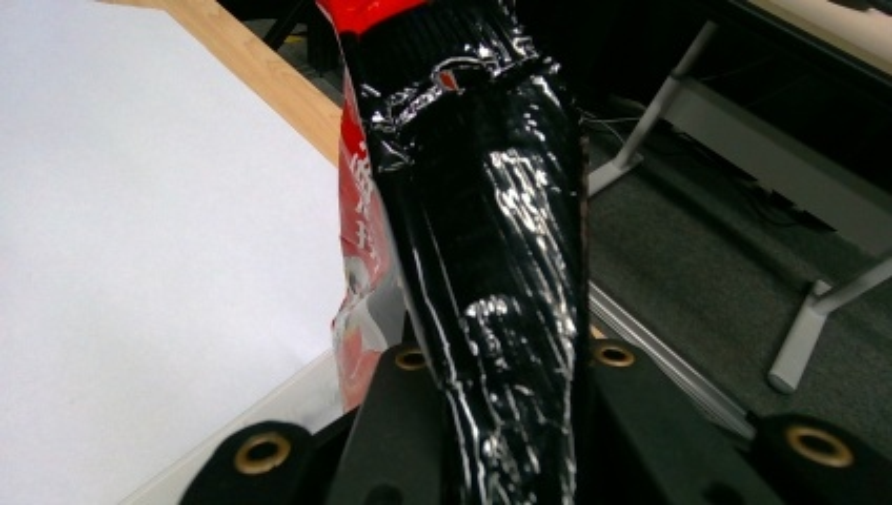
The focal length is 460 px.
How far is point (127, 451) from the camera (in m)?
0.264
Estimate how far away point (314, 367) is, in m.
0.269
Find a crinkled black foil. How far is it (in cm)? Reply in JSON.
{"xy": [470, 116], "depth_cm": 7.5}
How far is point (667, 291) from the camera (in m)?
1.376
